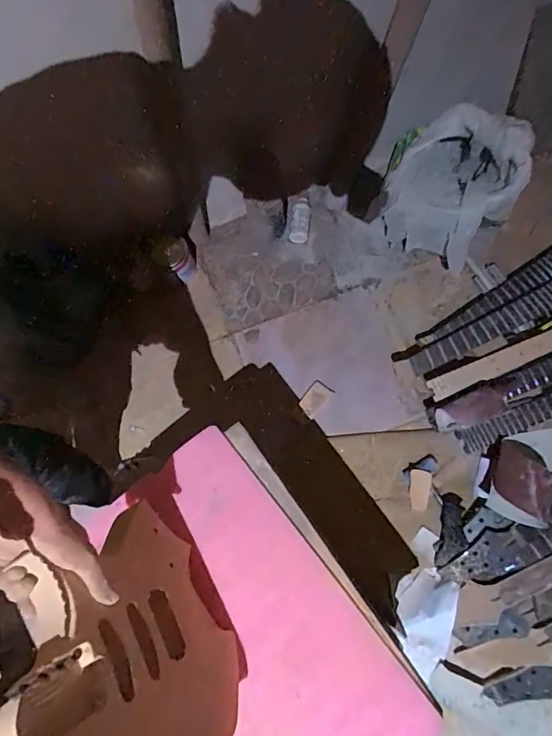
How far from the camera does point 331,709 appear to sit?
24.36 inches

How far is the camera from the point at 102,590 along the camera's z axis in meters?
0.467

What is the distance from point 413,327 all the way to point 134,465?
787 mm

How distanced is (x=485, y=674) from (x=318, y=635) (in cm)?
56.1

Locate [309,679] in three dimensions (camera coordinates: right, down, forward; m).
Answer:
(0.047, 0.437, 0.630)

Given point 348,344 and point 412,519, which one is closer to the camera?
point 412,519

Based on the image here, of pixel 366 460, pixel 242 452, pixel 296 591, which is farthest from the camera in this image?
pixel 366 460

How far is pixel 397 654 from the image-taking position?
2.070 ft

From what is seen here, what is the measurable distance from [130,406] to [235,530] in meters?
0.616

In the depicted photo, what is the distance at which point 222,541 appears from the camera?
2.291ft

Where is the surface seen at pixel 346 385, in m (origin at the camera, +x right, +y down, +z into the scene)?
(0.181, 0.046, 1.149)

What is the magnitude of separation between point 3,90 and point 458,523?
4.184ft

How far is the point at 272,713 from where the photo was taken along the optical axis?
2.056 feet

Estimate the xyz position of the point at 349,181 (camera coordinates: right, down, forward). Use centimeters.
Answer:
(18.9, -48.0, 115.8)

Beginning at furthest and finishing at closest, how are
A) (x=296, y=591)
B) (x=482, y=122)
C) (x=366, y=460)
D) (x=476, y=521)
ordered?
(x=366, y=460) > (x=476, y=521) > (x=482, y=122) > (x=296, y=591)

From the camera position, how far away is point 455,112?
34.78 inches

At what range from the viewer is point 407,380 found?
1105 millimetres

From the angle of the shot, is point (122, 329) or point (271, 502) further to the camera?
point (122, 329)

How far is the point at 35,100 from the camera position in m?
0.856

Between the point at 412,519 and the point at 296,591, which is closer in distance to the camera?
the point at 296,591

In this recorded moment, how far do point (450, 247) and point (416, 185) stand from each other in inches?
7.58

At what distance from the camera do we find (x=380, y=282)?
1186 millimetres

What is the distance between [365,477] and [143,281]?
76.0 cm
